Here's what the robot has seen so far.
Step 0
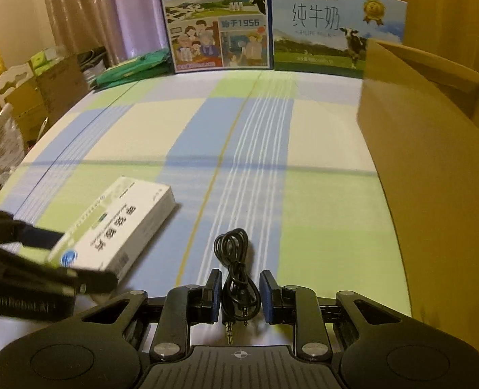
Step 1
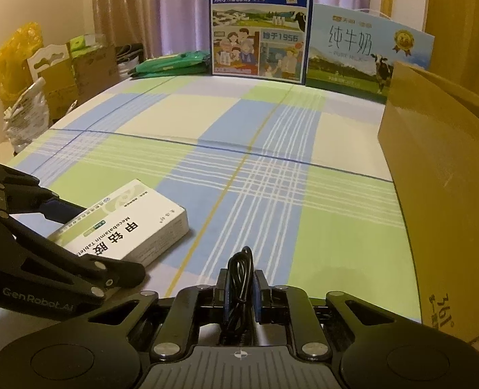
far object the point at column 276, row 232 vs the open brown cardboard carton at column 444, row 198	point at column 276, row 232
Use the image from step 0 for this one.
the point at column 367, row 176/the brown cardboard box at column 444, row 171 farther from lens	point at column 367, row 176
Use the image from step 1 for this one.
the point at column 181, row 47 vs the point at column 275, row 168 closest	point at column 275, row 168
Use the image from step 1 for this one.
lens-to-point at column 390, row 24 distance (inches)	14.3
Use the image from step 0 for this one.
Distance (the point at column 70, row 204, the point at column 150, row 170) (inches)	4.4
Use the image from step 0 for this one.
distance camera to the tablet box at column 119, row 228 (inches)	7.5
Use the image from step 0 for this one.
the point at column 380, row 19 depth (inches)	13.7
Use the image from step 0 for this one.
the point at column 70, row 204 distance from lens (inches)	10.3
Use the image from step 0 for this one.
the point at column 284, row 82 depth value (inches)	17.4
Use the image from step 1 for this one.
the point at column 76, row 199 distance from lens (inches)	9.3
